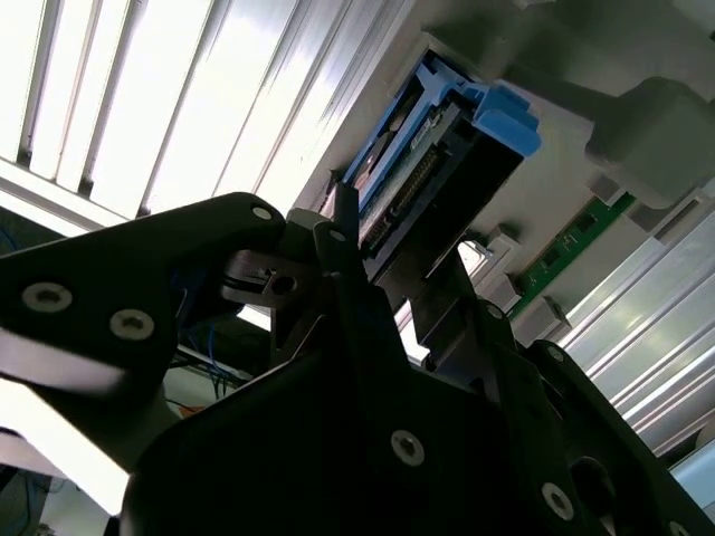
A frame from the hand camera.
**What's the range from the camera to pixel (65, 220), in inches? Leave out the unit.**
11.9

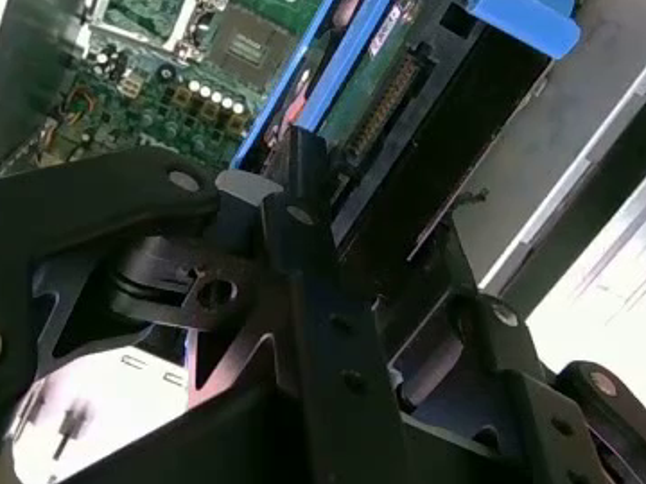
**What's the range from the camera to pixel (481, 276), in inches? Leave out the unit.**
13.0

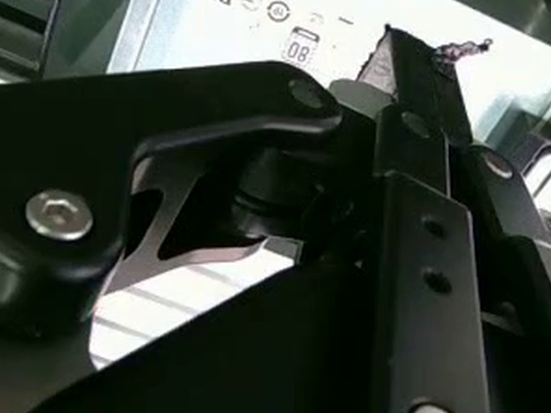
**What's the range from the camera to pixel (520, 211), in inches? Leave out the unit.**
4.4

